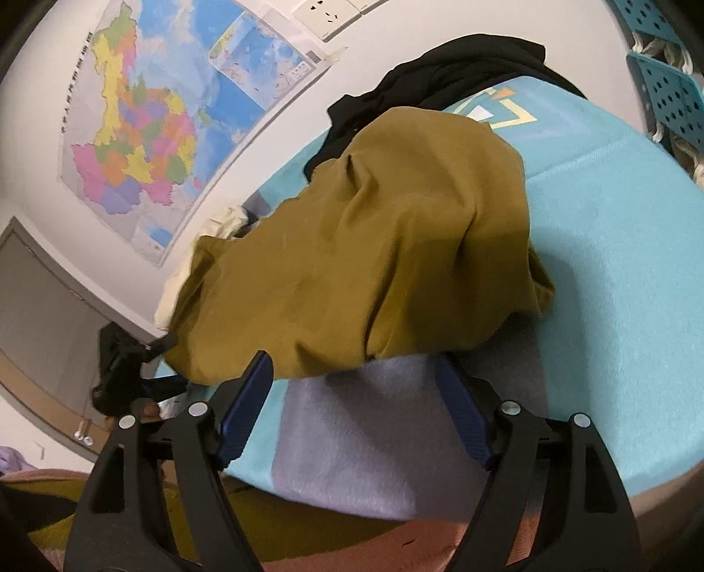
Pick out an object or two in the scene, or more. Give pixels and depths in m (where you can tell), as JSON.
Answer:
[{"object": "teal blanket", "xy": [616, 272]}, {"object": "mustard garment", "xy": [374, 246]}, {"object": "map", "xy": [144, 128], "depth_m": 0.434}]

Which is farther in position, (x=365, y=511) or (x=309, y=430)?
(x=309, y=430)

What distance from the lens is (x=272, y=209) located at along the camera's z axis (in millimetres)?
581

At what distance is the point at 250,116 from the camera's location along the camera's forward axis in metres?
0.440

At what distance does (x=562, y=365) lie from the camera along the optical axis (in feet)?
0.269

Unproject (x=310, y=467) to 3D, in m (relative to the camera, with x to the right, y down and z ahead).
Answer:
(-0.025, 0.106, 0.136)

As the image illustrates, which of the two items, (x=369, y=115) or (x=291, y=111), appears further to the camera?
(x=291, y=111)

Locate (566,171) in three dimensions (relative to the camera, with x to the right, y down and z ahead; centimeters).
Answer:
(12.8, -7.0, 11.6)

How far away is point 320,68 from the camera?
1.184 feet

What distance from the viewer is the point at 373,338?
0.113m

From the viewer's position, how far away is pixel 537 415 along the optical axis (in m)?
0.080

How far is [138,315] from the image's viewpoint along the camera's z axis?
4.349 feet

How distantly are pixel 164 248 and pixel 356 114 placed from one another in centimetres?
83.2

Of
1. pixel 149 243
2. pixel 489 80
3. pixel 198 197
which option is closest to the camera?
pixel 489 80

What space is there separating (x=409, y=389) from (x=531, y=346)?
2.45 inches

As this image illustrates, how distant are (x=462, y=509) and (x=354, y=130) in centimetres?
40.7

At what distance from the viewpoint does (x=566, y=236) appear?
0.338 feet

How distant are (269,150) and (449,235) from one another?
20.91 inches
